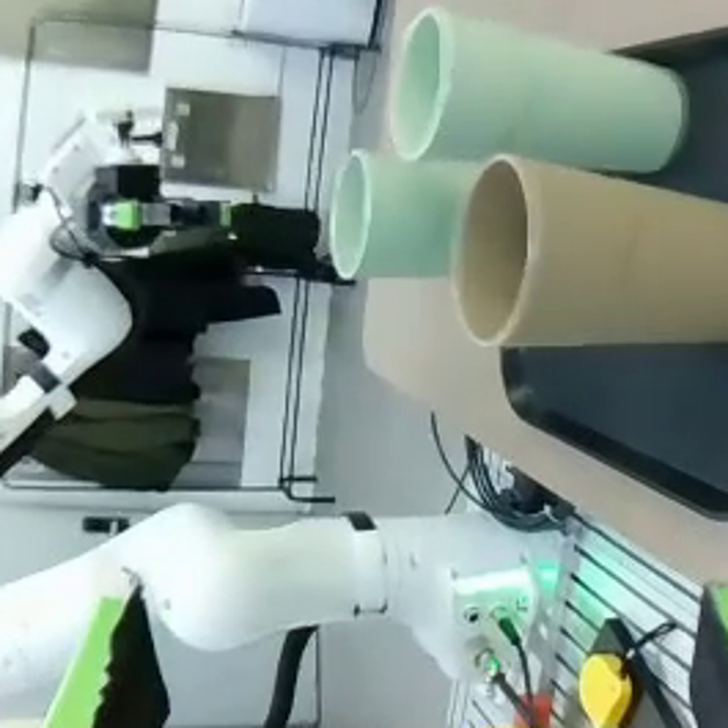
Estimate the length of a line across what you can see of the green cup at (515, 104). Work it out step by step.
True size ≈ 17.4 cm
Endpoints: (396, 77), (680, 143)
Apparent size = sqrt((680 - 396)^2 + (143 - 77)^2) = 292 px
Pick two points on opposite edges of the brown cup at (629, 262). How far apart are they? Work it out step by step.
True size ≈ 7.1 cm
Endpoints: (629, 182), (629, 342)
Apparent size = 342 - 182 = 160 px
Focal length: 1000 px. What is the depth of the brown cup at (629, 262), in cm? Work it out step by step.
Depth = focal length * true size / apparent size = 1000 * 7.1 / 160 = 44.4 cm
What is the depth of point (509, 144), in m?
0.541
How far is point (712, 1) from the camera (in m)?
0.549
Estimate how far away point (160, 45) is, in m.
4.104
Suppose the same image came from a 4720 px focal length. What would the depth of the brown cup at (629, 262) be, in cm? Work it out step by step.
Depth = focal length * true size / apparent size = 4720 * 7.1 / 160 = 209.4 cm
